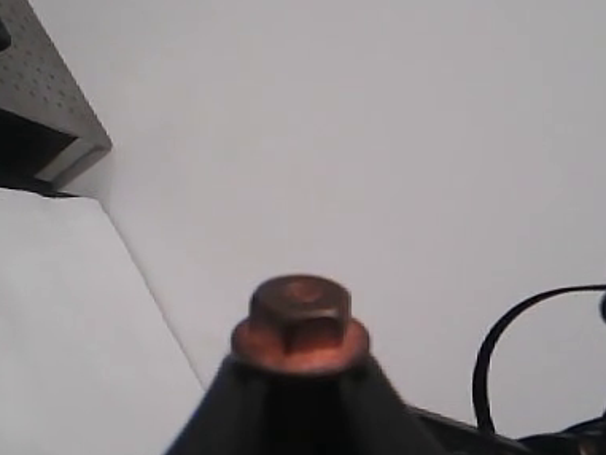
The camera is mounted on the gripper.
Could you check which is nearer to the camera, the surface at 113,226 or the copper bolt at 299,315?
The copper bolt at 299,315.
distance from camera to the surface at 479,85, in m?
0.753 m.
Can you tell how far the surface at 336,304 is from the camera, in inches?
4.2 in.
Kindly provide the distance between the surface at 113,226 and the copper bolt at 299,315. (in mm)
786 mm.
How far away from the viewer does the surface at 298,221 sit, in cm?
80.3 cm.
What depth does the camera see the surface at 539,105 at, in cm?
73.5 cm.
